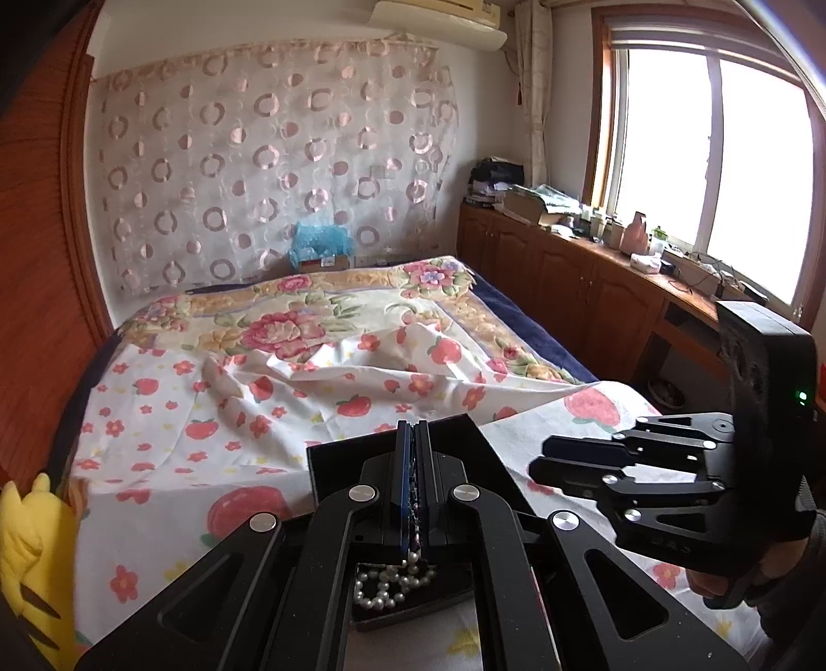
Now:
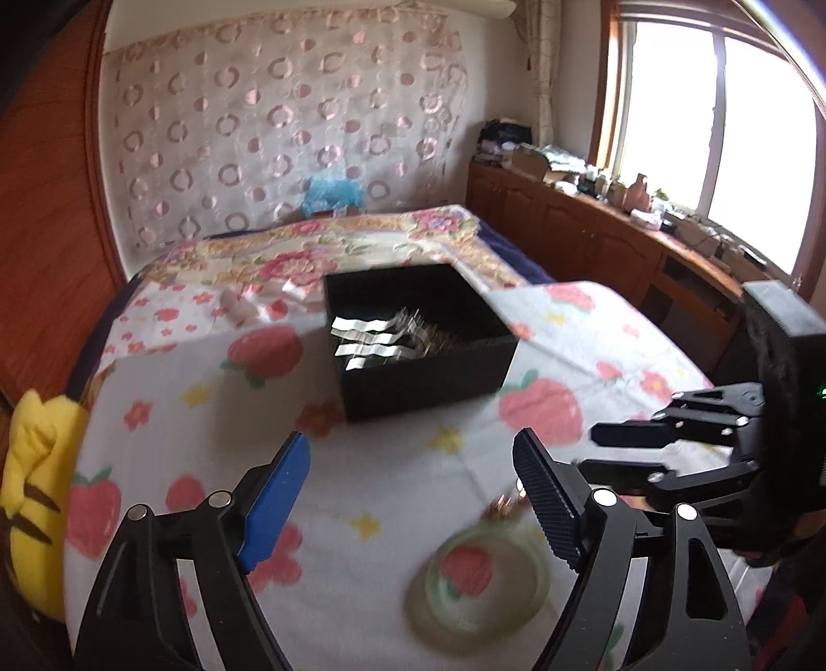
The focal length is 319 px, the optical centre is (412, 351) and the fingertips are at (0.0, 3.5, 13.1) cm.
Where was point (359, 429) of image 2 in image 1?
[370, 636]
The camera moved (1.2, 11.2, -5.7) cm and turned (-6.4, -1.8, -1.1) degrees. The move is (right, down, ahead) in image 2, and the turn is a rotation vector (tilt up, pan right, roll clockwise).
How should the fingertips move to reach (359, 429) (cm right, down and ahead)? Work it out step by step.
Same point in image 1: (370, 636)
Lens distortion: too large to triangulate
Depth by eye ≈ 22.0 cm
Right of the camera ≈ -3.8 cm
Down from the camera ≈ 5.6 cm
From the fingertips = (right, down, depth) - fingertips = (-3.8, 5.6, 22.0) - (0.0, 3.5, 13.1) = (-3.8, 2.1, 8.9) cm
Between the fingers? no
